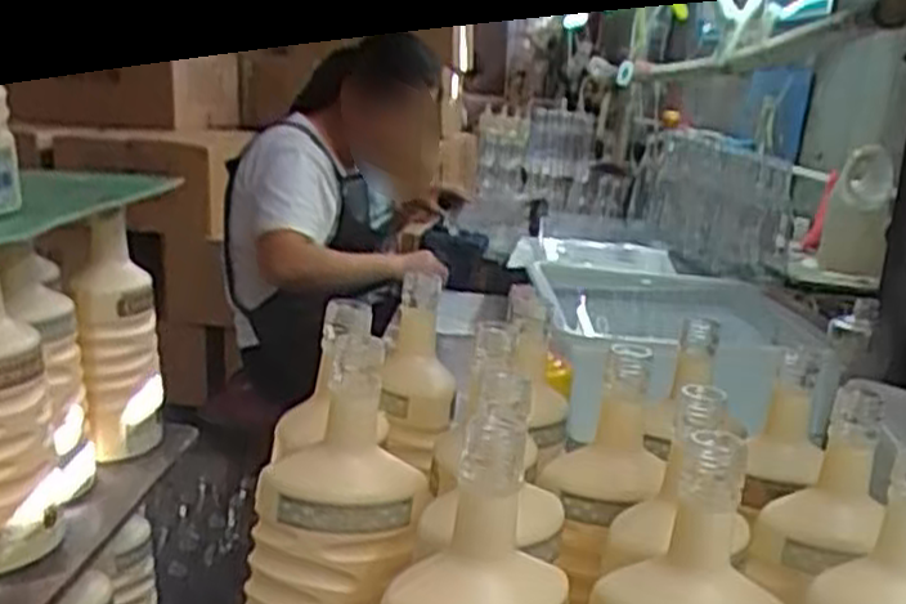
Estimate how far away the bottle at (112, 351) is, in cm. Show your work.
Opposite edges: (102, 213), (134, 458)
Physical span ≈ 21.6 cm
Span in the image = sqrt((134 - 102)^2 + (458 - 213)^2) = 247 px
Focal length ≈ 970 px
Distance from the camera = focal length * physical span / span in the image = 970 * 21.6 / 247 = 84.8 cm
